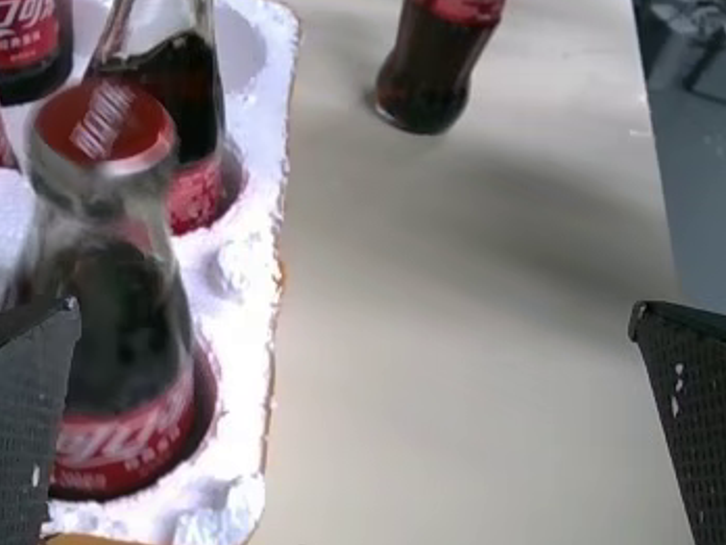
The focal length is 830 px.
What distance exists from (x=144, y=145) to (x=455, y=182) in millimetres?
319

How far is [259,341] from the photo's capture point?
23.4cm

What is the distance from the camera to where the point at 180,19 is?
8.91 inches

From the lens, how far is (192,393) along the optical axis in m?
0.215

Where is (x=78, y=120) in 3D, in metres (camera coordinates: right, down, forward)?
(-0.054, -0.029, 0.151)

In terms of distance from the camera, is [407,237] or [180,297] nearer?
[180,297]

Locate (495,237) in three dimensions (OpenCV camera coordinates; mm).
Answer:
(68, -18, 435)

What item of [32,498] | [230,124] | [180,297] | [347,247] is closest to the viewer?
[32,498]

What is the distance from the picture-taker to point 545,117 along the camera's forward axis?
0.523 meters

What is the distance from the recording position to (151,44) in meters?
0.228

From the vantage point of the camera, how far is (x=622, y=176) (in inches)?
19.73

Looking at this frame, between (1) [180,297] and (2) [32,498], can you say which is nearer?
(2) [32,498]

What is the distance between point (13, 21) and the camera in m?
0.297

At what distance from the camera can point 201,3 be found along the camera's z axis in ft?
0.745

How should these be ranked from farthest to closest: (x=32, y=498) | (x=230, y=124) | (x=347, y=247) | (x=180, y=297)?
(x=347, y=247), (x=230, y=124), (x=180, y=297), (x=32, y=498)

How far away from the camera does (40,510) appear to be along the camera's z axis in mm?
85

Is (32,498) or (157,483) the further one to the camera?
(157,483)

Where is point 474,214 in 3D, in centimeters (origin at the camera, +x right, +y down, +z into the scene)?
(5.8, -3.1, 44.3)

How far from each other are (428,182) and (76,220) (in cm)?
31.2

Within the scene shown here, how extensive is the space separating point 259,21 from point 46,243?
20.4 cm

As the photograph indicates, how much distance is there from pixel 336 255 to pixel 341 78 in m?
0.148

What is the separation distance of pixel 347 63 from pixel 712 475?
447 mm

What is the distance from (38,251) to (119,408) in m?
0.042
